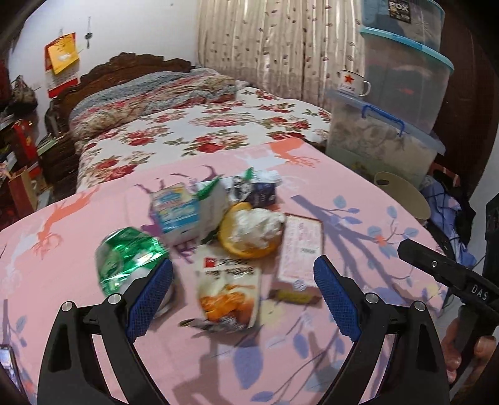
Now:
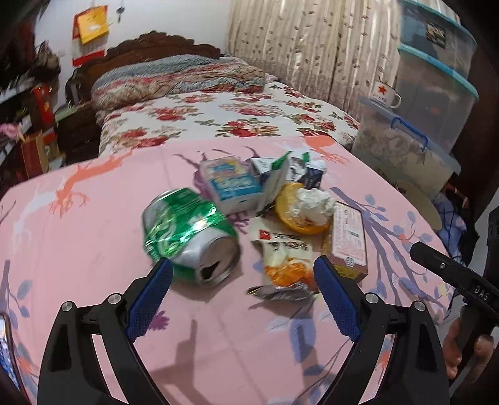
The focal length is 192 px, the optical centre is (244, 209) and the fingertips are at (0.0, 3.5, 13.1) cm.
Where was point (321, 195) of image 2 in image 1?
[258, 218]
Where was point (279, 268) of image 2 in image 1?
[216, 299]
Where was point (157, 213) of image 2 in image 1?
[104, 255]
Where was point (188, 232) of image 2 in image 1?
[133, 268]
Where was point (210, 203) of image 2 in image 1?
[152, 238]
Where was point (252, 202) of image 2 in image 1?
[193, 231]
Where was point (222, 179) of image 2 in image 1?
[166, 211]
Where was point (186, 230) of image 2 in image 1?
[132, 267]
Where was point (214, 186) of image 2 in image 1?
[159, 219]
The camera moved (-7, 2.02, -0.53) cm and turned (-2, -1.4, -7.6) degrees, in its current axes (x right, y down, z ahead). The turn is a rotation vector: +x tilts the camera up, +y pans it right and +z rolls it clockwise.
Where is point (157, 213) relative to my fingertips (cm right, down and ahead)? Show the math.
Same point in image 1: (104, 255)
Lens distortion: too large to triangulate
Estimated depth ≈ 17.6 cm
Right of the camera ≈ -8.6 cm
Down from the camera ≈ 0.4 cm
From the fingertips = (right, down, depth) − fingertips = (-8.6, 0.4, 17.6) − (0.0, 3.5, 13.1) = (-8.6, -3.1, 4.5) cm
Between the fingers? no
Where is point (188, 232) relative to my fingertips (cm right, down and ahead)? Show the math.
Same point in image 1: (133, 268)
Lens distortion: too large to triangulate
Estimated depth ≈ 16.4 cm
Right of the camera ≈ -5.0 cm
Down from the camera ≈ 2.0 cm
From the fingertips = (right, down, depth) − fingertips = (-5.0, 2.0, 16.4) − (0.0, 3.5, 13.1) = (-5.0, -1.5, 3.3) cm
Between the fingers? no
